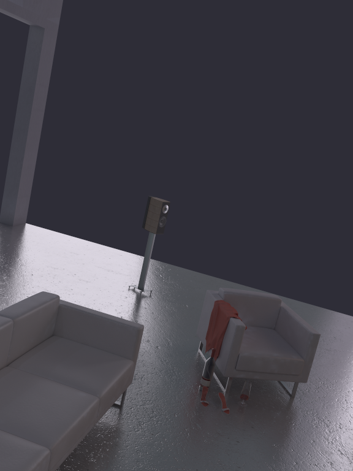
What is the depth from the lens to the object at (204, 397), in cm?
510.5
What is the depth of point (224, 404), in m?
5.021
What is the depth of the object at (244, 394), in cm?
519.6
